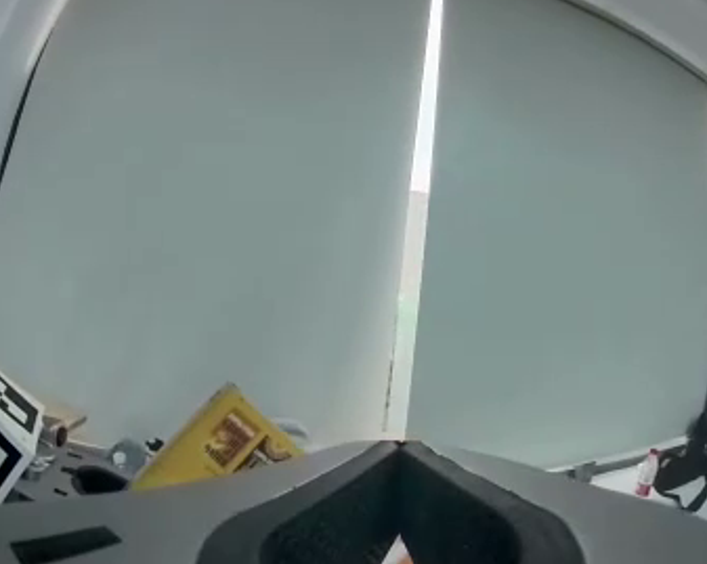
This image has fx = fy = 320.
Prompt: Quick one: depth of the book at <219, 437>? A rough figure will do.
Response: approx. 24 cm

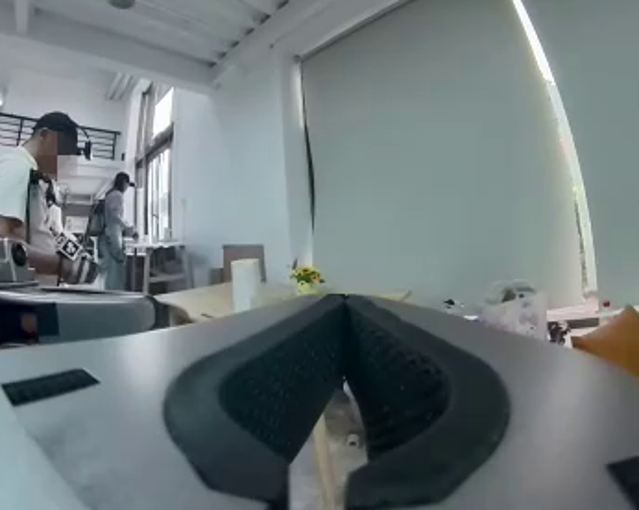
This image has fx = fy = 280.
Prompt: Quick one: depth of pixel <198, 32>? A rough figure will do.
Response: approx. 192 cm

